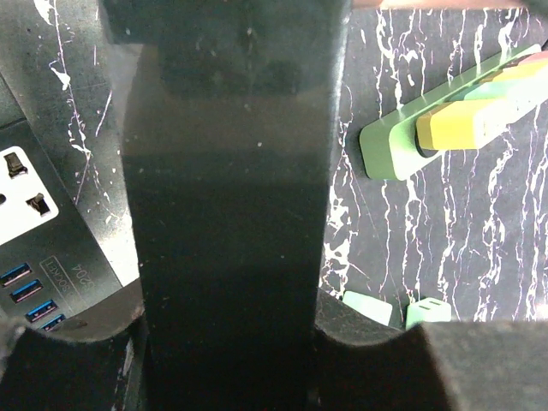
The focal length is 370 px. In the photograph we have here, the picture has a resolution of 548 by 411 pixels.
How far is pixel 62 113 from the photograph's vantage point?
0.179m

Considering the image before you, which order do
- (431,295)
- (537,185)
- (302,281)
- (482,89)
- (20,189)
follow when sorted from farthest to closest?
1. (537,185)
2. (431,295)
3. (482,89)
4. (20,189)
5. (302,281)

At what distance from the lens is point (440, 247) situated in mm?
408

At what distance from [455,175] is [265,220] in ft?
1.286

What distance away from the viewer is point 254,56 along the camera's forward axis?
4.8 cm

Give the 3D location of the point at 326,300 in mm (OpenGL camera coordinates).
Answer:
(15, -27, -107)

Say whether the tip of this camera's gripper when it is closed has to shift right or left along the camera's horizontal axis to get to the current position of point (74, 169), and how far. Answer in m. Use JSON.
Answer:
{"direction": "left", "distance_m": 0.087}

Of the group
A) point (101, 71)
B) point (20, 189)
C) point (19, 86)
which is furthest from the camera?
point (101, 71)

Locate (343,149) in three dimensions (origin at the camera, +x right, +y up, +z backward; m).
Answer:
(0.054, 0.044, -0.302)

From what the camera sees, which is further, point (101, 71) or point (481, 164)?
point (481, 164)

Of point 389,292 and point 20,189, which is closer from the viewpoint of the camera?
point 20,189

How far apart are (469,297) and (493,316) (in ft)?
0.261

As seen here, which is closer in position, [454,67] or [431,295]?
[454,67]

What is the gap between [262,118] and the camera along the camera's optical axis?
0.170 ft

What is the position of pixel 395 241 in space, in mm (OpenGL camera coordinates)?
(112, -34, -359)

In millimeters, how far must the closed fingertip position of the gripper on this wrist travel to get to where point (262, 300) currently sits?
80

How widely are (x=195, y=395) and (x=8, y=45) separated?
0.180 metres

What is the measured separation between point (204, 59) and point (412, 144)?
286 millimetres

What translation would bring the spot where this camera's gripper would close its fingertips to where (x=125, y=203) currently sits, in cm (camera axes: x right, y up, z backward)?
(-6.6, 2.0, -5.7)

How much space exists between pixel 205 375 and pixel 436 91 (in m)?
0.347

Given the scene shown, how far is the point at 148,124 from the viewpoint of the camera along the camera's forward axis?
0.165ft

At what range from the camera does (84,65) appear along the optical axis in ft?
0.598

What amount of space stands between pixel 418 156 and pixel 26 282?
287mm

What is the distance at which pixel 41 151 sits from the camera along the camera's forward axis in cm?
14.3

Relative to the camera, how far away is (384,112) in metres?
0.326

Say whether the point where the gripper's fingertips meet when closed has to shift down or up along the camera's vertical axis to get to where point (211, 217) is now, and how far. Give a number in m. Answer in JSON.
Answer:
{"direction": "up", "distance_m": 0.017}

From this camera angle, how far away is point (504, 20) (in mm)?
418
